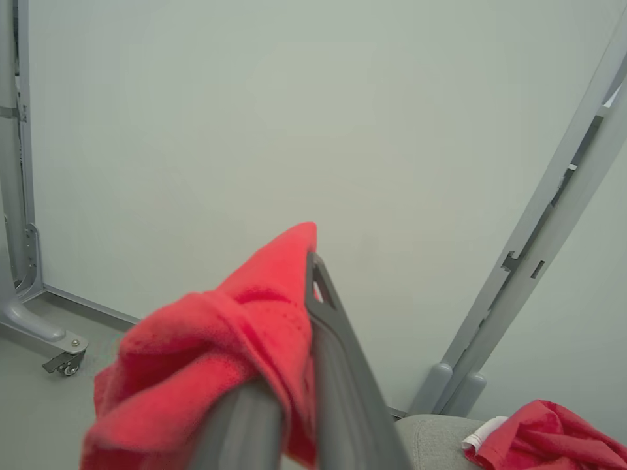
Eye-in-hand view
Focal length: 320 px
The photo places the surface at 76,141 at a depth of 614 millimeters.
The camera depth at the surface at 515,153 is 537 millimeters.
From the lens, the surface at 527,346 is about 644 millimeters away.
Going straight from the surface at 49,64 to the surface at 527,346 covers 1075 millimeters.
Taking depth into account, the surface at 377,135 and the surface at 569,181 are 321 millimeters apart.
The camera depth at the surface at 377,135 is 550 millimeters.
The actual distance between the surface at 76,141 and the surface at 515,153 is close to 819 millimeters.
